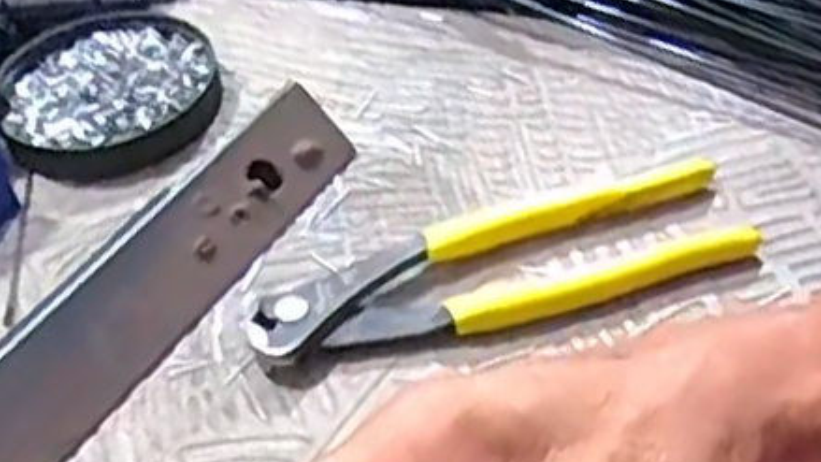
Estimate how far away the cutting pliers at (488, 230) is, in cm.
39.2
